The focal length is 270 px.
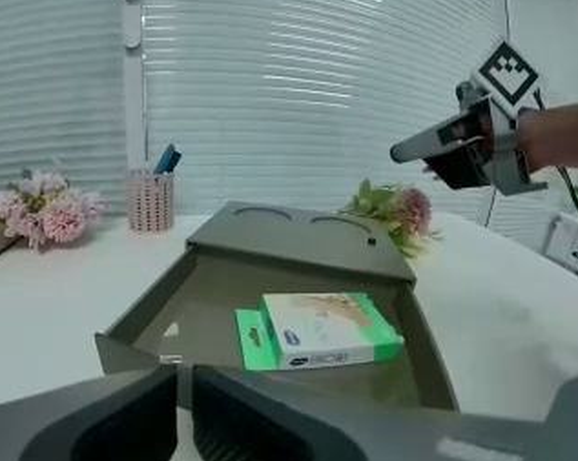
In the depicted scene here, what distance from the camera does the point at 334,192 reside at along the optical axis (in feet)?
2.162

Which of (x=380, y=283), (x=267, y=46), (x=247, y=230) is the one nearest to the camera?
(x=380, y=283)

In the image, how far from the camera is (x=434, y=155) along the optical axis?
1.007 feet

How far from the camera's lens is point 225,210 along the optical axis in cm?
39.7

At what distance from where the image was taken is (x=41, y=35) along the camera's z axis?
11.39 inches

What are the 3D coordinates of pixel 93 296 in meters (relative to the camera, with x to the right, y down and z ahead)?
(-0.194, 0.069, 0.225)

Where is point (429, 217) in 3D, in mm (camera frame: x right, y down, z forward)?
(219, -19, 432)

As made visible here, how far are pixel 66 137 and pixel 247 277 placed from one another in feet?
1.403

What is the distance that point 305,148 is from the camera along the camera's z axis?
1.948 feet

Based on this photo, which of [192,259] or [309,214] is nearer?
[192,259]

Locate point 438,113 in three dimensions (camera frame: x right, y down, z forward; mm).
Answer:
(416, -305, 719)

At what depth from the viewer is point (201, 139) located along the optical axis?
49.7 cm

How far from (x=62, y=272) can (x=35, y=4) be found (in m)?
0.501

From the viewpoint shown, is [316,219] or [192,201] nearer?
[316,219]

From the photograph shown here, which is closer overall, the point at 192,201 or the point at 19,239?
the point at 19,239

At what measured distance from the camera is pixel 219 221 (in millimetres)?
346

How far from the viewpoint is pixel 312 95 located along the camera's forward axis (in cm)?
56.2

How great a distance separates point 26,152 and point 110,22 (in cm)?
29.3

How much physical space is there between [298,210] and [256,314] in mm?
226

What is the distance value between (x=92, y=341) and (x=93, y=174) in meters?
0.378

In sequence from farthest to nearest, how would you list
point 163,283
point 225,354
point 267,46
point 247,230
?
point 267,46 → point 247,230 → point 163,283 → point 225,354

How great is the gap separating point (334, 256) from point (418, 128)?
1.907ft

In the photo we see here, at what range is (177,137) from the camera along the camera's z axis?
47.5cm
